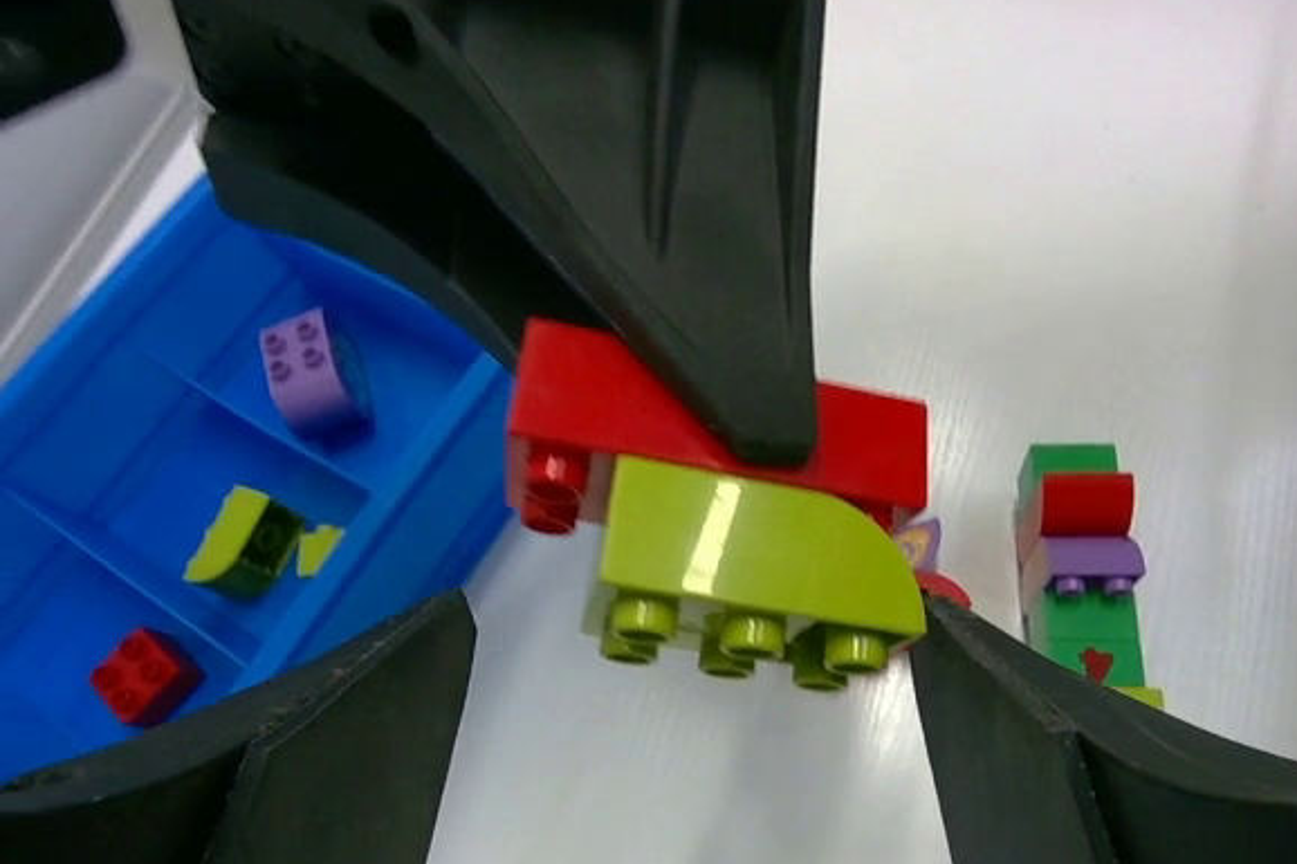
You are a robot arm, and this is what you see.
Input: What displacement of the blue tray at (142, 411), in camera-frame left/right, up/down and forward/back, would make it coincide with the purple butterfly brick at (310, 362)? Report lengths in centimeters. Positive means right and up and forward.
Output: 9.1, 2.0, -1.9
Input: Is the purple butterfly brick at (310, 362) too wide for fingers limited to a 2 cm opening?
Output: yes
